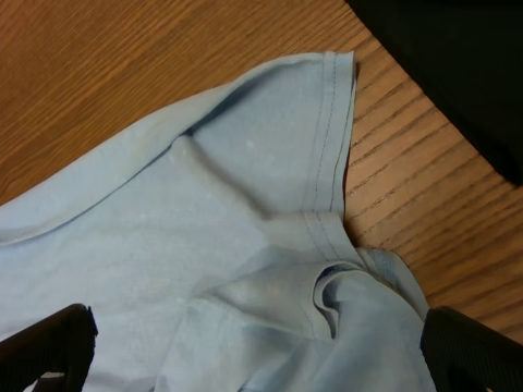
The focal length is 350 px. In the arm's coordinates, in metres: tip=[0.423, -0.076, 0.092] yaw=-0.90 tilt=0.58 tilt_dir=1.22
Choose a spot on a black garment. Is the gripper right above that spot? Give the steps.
Black garment: at (505, 60)
Spot straight below the gripper: (314, 273)
Error right in the picture ≈ 0.087 m
Error up in the picture ≈ 0.102 m
Picture right, in the arm's axes = (cos(yaw), sin(yaw)) = (cos(-0.90), sin(-0.90)) = (0.622, -0.783)
Picture up, in the arm's axes = (-sin(yaw), cos(yaw)) = (0.783, 0.622)
Move = error right × picture right + error up × picture up = 0.087 × (0.622, -0.783) + 0.102 × (0.783, 0.622) = (0.134, -0.005) m
Target = tip + move = (0.423, -0.076) + (0.134, -0.005) = (0.557, -0.081) m
Length of the move = √(0.134² + (-0.005)²) = 0.134 m
Lined up (within 0.02 m)? 0.134 ≥ 0.02, so no
